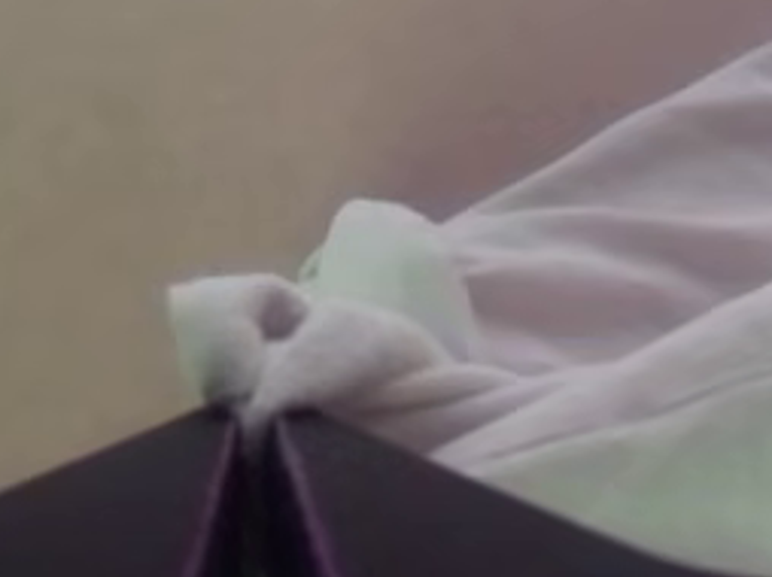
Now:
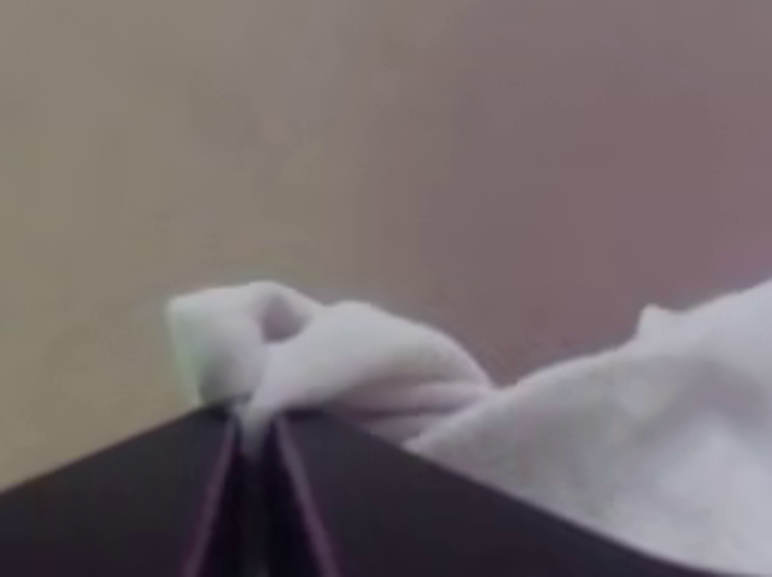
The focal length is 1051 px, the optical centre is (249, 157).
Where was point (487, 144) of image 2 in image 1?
[283, 120]
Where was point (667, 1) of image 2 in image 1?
[414, 28]
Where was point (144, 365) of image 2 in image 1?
[72, 249]
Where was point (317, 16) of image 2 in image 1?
[179, 54]
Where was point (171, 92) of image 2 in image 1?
[91, 102]
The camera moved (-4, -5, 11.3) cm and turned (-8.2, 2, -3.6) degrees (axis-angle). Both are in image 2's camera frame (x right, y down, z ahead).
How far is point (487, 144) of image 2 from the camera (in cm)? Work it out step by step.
Match in image 1: (283, 120)
Lens distortion: small
With the camera's turn undone = (283, 120) rotated by (8.2, -2, 3.6) degrees = (254, -31)
Parallax in x = 254 − 487 = -233 px
Pixels from centre = 254 − 249 = 5 px
Depth = (focal length × move right − pixels from centre × move ahead) / parallax = (1051 × (-4) − 5 × 11.3) / (-233) = (-4204 − 56.5) / (-233) = -4260.5 / (-233) = 18.3 cm
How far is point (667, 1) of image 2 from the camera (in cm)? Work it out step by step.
Match in image 1: (414, 28)
Lens distortion: too large to triangulate
Estimated depth ≈ 19.6 cm
